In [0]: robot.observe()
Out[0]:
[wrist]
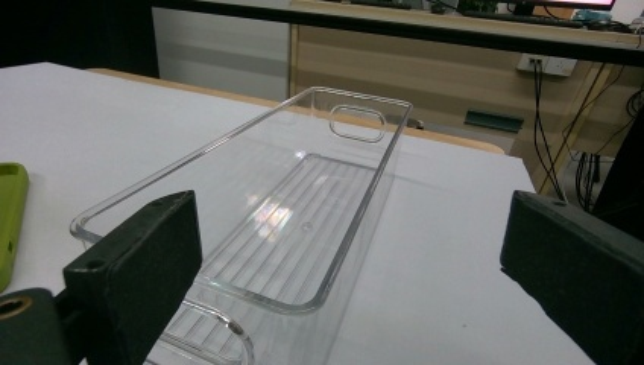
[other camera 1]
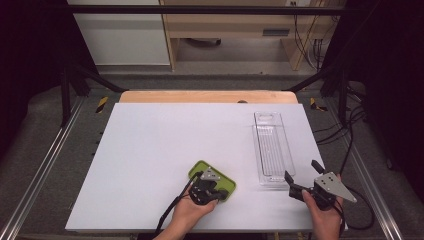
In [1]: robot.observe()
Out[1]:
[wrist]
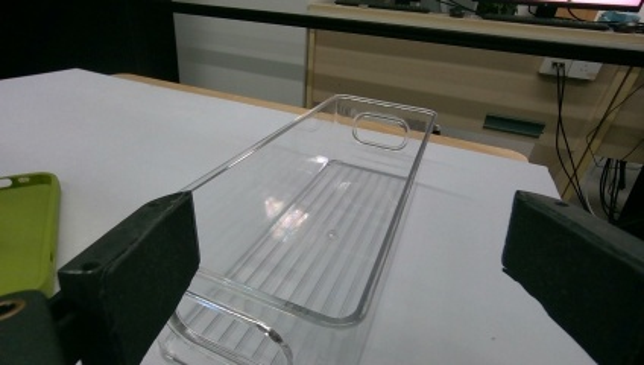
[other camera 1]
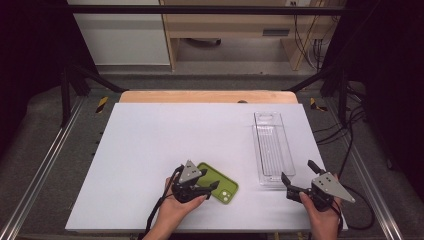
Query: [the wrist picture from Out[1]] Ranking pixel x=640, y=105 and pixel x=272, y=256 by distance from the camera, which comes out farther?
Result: pixel x=640, y=105
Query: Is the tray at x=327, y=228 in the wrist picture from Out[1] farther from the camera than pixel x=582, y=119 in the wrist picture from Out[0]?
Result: no
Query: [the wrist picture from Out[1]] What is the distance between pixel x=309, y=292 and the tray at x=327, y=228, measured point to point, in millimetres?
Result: 64
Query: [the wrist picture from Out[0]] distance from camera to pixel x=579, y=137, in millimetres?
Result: 1265
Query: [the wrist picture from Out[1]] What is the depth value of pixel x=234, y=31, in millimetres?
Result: 1590
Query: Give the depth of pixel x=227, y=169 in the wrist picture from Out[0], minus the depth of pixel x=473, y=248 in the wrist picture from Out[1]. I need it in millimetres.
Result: -37
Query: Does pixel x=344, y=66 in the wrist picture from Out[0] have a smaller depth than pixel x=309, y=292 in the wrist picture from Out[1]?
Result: no
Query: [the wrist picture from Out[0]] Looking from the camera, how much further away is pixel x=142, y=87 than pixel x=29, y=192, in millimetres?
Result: 275
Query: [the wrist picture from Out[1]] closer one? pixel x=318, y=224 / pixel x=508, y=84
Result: pixel x=318, y=224
